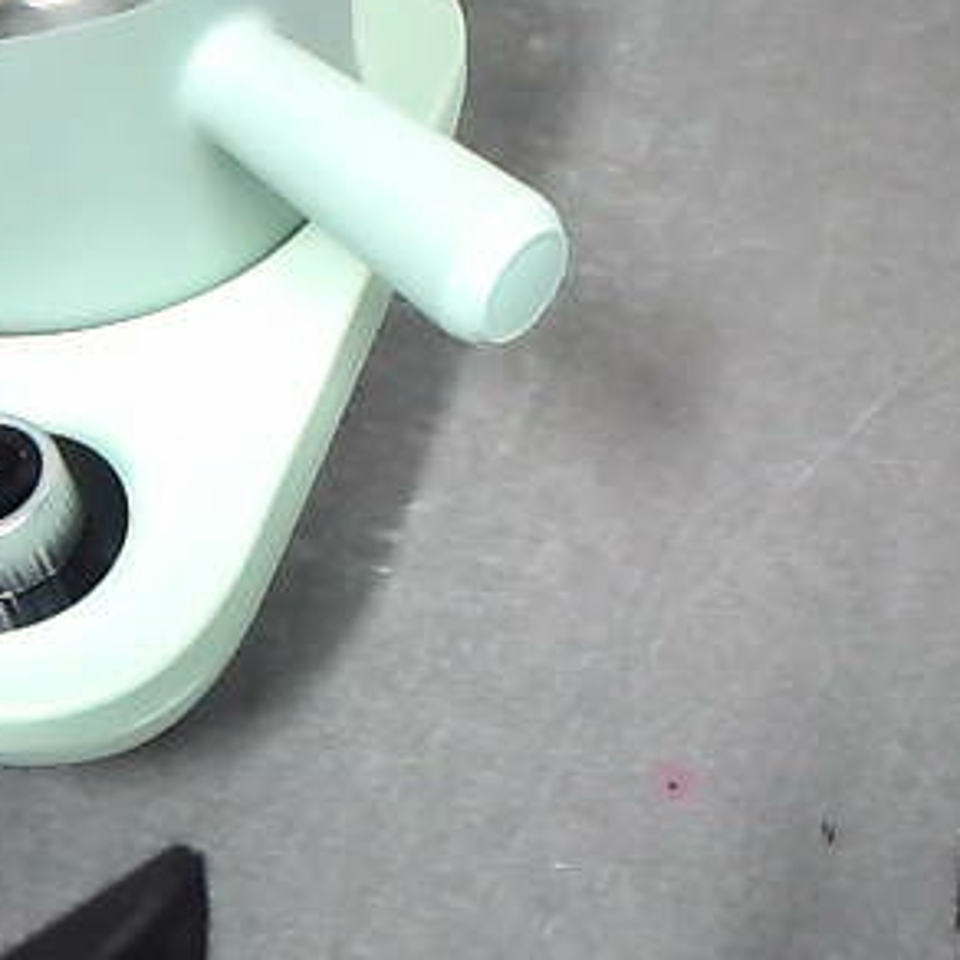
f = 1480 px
Width across the pot handle, please. A rough figure will do.

Roughly 27 millimeters

Depth to the pot handle, please. A rough figure will do.

Roughly 276 millimeters

I'd like the real length of the pot handle, please. A rough figure will do.

Roughly 88 millimeters

